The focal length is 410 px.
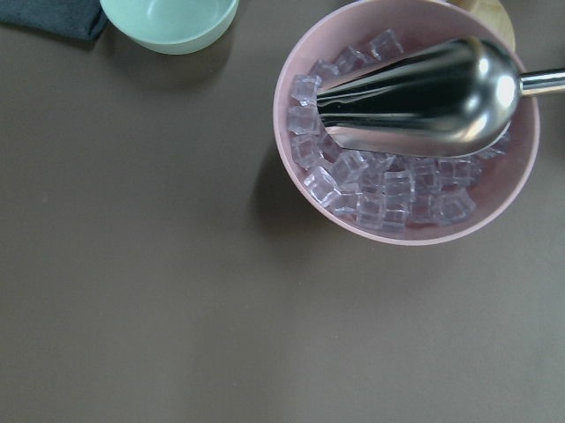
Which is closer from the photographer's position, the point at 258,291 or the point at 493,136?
the point at 493,136

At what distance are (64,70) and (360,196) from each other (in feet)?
1.095

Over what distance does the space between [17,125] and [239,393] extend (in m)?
0.348

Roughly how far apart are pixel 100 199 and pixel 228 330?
179 millimetres

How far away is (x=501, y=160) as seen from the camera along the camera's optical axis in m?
0.328

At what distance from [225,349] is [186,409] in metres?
0.062

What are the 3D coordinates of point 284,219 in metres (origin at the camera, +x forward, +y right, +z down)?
(0.395, 0.001, 0.009)

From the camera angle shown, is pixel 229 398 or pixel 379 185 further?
pixel 229 398

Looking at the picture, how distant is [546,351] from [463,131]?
226 mm

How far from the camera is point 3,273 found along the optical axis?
1.290ft

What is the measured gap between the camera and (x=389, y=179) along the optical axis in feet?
1.118

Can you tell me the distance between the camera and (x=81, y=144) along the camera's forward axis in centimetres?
41.2

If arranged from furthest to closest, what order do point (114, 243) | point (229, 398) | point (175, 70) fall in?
point (175, 70), point (114, 243), point (229, 398)

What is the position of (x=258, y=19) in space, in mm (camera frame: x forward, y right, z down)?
(429, -27, -201)

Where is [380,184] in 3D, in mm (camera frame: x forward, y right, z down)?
(340, 81, -21)

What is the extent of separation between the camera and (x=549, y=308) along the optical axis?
14.76 inches

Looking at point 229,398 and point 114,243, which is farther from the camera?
point 114,243

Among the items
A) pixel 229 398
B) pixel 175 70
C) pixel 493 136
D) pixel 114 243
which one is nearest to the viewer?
pixel 493 136

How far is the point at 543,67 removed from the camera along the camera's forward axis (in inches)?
16.21

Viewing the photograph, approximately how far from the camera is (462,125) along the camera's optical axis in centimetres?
29.5

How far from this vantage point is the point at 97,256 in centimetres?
39.4

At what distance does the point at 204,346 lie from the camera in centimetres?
37.7

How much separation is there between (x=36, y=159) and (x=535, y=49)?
51.8cm
